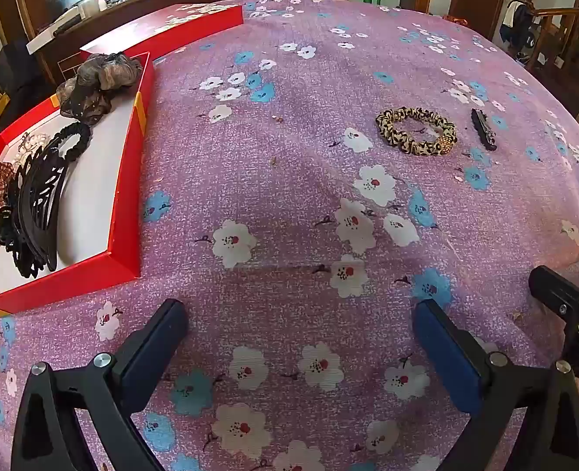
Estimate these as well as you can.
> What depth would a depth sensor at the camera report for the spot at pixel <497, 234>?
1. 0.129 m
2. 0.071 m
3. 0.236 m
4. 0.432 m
1
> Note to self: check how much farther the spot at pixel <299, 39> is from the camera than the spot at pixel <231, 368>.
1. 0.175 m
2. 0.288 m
1
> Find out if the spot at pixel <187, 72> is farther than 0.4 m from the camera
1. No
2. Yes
1
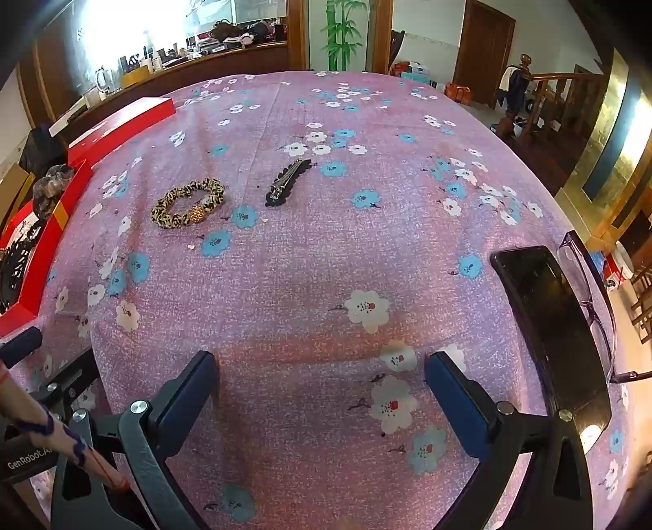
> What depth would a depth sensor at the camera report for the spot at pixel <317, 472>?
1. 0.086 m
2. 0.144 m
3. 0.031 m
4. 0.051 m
1
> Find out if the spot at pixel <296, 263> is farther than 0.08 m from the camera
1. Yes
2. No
1
